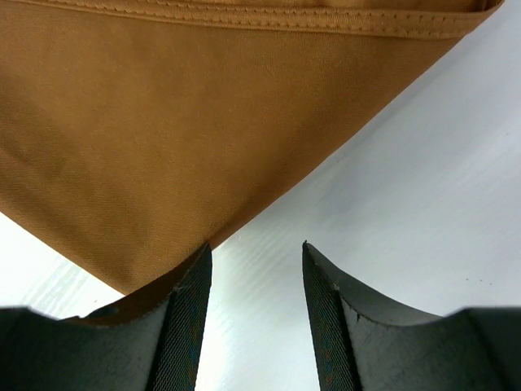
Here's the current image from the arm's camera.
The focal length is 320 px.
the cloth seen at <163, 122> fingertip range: 6.7 cm
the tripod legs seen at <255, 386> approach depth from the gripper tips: can't see any tripod legs
